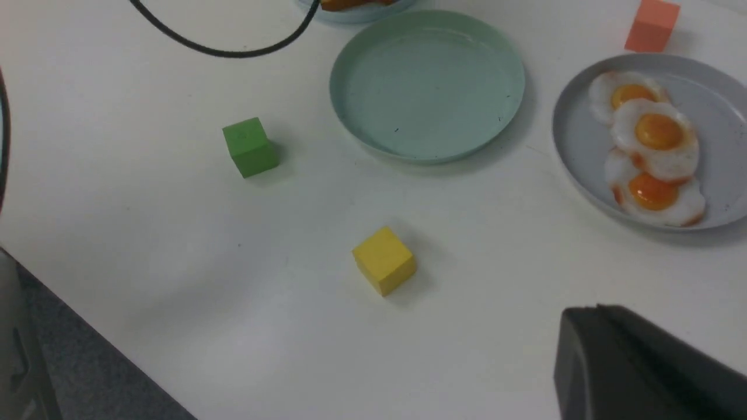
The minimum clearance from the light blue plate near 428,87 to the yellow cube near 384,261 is 0.086 meters.
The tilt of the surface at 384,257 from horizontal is 0°.
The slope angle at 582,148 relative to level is 2°.
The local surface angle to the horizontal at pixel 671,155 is 8°.
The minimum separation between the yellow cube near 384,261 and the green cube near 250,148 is 0.133 meters.
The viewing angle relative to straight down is 30°.
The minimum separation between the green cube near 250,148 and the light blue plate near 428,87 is 0.071 meters.
